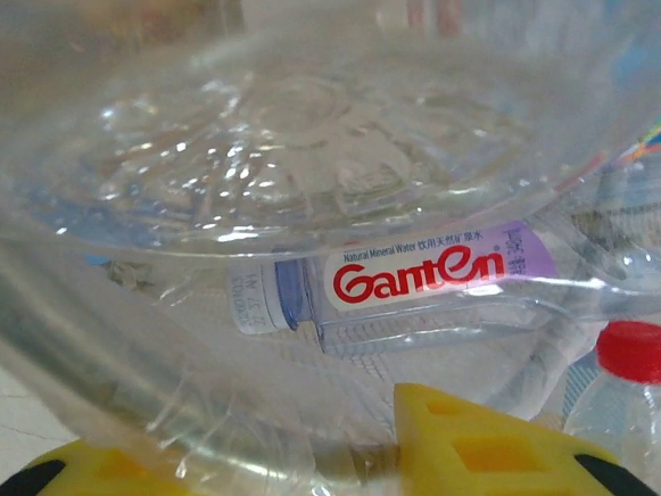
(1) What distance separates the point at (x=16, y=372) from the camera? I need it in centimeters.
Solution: 26.3 cm
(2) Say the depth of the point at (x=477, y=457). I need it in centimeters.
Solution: 7.3 cm
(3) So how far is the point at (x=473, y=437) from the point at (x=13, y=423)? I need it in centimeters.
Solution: 31.2 cm
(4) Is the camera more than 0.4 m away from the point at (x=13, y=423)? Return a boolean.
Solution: false
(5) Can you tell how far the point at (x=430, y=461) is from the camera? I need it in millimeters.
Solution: 63 mm
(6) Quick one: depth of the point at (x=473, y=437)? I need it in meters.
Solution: 0.072 m
